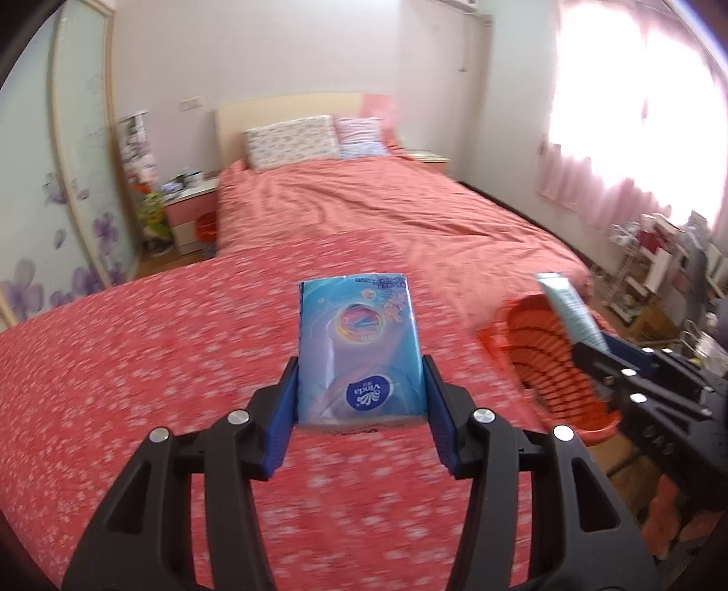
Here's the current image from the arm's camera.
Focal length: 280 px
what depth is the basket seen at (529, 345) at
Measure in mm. 475
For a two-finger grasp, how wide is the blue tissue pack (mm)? 49
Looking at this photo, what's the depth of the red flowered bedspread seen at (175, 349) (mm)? 296
